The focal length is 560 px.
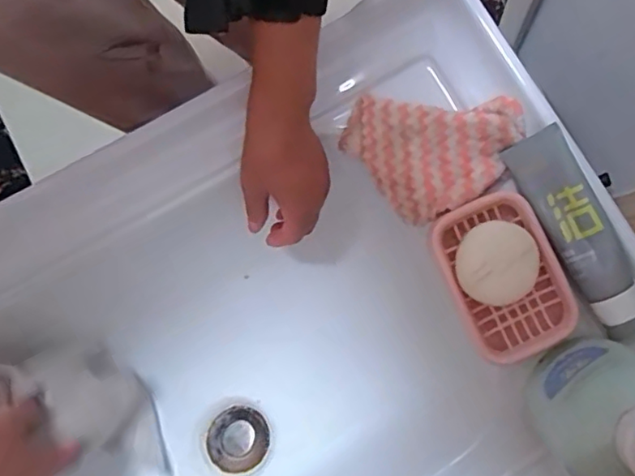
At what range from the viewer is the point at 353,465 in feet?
1.934

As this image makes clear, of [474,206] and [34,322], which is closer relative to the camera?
[474,206]

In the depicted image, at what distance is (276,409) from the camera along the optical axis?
0.618 m

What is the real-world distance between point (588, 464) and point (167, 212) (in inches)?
18.82

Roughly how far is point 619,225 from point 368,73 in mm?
261

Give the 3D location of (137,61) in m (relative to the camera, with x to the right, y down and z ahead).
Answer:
(-0.210, -0.219, 0.714)

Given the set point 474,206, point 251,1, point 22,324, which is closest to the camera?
point 251,1

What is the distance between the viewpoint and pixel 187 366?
62.6 centimetres

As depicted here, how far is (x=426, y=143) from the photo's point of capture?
0.462 meters

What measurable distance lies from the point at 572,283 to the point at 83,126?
48.65 inches

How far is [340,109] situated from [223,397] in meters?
0.309

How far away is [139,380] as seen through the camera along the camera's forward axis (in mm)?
624

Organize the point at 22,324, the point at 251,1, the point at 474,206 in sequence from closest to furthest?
the point at 251,1 → the point at 474,206 → the point at 22,324

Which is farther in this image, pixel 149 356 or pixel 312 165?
pixel 149 356

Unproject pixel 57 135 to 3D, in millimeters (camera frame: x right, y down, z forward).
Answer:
(-561, -247, 1389)

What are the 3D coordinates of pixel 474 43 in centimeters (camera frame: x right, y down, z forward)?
(13.2, -16.6, 44.4)

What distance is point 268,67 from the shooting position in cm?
41.9

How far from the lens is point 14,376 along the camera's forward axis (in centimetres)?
55.0

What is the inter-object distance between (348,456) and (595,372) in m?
0.300

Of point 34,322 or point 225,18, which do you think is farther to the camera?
point 34,322

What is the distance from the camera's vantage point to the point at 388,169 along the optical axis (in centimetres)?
47.8

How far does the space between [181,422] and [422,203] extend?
32.8cm

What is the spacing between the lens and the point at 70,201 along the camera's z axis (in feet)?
2.067
